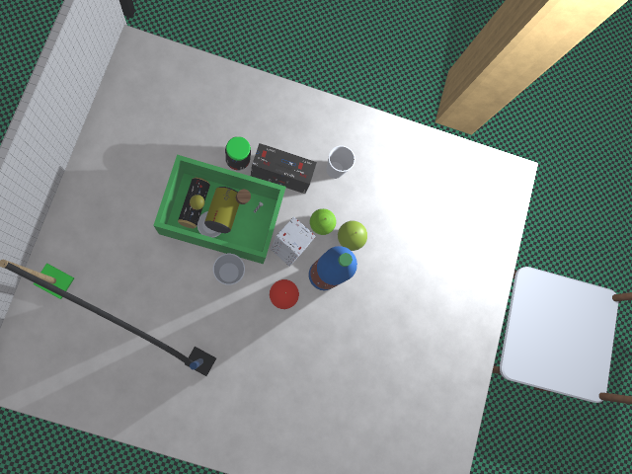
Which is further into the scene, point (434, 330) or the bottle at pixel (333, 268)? point (434, 330)
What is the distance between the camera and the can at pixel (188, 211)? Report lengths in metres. 1.52
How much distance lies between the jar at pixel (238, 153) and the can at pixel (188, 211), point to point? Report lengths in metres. 0.21
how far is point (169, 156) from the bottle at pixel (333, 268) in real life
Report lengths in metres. 0.61
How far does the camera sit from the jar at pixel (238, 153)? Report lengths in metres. 1.53
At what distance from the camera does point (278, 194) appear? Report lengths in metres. 1.55
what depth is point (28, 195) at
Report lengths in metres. 1.37
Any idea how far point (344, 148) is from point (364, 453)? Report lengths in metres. 0.83
